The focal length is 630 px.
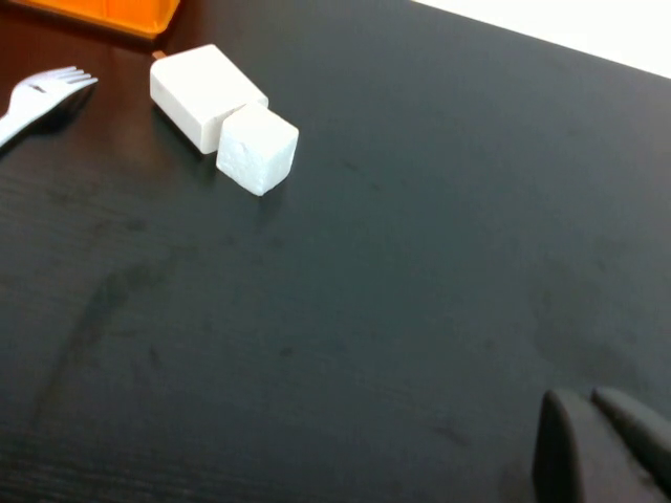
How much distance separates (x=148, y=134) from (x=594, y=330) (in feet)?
0.883

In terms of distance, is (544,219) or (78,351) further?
(544,219)

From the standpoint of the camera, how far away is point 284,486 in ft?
0.855

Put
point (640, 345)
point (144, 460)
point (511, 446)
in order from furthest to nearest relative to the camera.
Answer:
1. point (640, 345)
2. point (511, 446)
3. point (144, 460)

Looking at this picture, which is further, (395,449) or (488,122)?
(488,122)

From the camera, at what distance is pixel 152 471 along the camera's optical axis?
9.91 inches

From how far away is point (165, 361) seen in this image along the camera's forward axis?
280 mm

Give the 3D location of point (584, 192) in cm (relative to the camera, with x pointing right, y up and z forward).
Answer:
(16.4, 4.8, 42.0)

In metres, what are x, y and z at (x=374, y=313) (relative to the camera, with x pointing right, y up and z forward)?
(0.021, -0.025, 0.322)

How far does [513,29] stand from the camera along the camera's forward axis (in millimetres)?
528

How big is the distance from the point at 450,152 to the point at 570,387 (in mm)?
167

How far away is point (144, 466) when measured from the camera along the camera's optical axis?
0.252 metres

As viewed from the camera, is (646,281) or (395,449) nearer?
(395,449)

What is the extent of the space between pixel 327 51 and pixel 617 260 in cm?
23.5

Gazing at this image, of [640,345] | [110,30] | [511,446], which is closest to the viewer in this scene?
[511,446]

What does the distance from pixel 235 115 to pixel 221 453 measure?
0.564ft

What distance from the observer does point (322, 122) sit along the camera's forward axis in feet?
1.309

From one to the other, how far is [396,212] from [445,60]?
0.167m

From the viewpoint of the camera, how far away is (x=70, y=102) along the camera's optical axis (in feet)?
1.168

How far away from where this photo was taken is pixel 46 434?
250 millimetres

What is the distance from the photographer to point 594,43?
1.762 feet

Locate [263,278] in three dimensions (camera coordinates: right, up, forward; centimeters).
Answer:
(-3.5, -0.6, 31.8)

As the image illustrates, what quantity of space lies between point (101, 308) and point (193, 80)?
0.455 ft
